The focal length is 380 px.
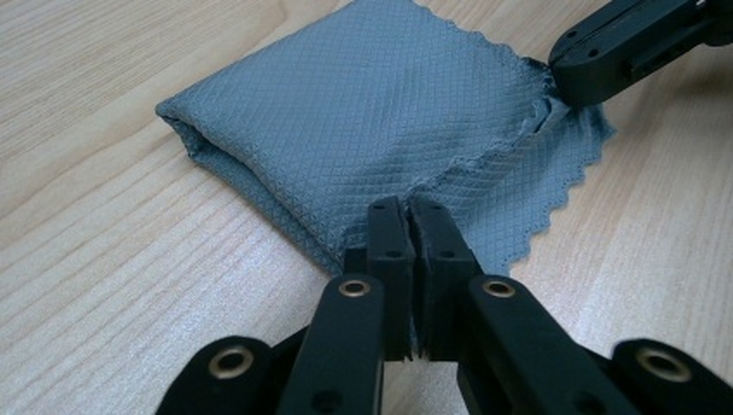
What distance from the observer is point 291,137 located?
112mm

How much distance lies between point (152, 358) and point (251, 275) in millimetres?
33

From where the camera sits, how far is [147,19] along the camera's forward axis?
0.548 ft

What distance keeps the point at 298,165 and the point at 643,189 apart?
128mm

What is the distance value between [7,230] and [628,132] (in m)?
0.224

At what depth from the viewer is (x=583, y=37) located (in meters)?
0.128

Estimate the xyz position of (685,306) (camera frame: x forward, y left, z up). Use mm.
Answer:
(117, -100, -31)

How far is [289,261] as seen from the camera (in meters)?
0.114

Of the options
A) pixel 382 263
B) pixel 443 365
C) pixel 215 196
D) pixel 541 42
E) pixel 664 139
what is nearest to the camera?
pixel 382 263

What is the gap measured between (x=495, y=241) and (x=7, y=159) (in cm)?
16.0

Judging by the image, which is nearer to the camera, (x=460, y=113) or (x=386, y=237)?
(x=386, y=237)

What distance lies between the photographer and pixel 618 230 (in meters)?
0.129

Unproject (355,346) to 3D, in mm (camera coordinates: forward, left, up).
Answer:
(56, 2, -21)

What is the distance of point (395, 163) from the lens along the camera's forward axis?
4.45 inches

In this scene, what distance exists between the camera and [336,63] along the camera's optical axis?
0.143 m

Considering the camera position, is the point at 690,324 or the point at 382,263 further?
the point at 690,324

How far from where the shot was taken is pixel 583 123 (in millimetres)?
147

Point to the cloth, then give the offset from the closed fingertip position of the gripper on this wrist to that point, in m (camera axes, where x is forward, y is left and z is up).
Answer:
(372, 111), offset (0.016, 0.008, 0.041)
